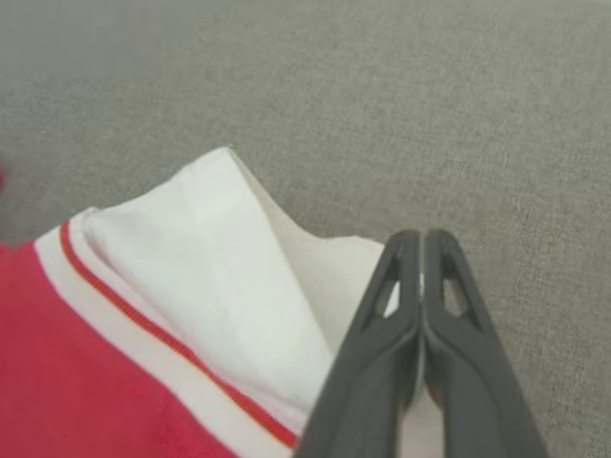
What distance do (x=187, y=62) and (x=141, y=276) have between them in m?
0.171

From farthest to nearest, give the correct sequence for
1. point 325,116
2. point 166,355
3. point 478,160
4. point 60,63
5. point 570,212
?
point 60,63 > point 325,116 > point 478,160 > point 570,212 > point 166,355

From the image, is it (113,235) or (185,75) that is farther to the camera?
(185,75)

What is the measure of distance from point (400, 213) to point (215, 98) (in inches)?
4.44

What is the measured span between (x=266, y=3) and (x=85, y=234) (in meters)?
0.201

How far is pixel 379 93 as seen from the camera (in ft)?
0.820

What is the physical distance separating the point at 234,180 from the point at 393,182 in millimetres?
85

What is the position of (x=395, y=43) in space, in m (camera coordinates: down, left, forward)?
(-0.095, -0.044, 0.269)

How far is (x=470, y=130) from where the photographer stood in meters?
0.226

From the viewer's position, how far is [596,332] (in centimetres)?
16.9

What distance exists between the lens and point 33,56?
320 millimetres

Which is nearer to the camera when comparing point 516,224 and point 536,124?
point 516,224

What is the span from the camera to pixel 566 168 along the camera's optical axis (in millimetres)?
204

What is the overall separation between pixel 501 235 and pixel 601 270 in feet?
0.125

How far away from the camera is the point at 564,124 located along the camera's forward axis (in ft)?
0.708

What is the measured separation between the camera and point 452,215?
0.672ft

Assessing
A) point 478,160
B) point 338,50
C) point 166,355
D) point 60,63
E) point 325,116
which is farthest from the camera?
point 60,63

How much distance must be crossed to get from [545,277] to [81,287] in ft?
0.468

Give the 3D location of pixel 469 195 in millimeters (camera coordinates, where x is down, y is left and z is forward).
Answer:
(-13, -64, 208)

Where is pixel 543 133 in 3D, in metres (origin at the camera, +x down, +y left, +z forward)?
(-0.041, -0.101, 0.216)

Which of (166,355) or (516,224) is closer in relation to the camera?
(166,355)

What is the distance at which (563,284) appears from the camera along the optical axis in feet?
0.590

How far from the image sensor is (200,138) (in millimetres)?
257
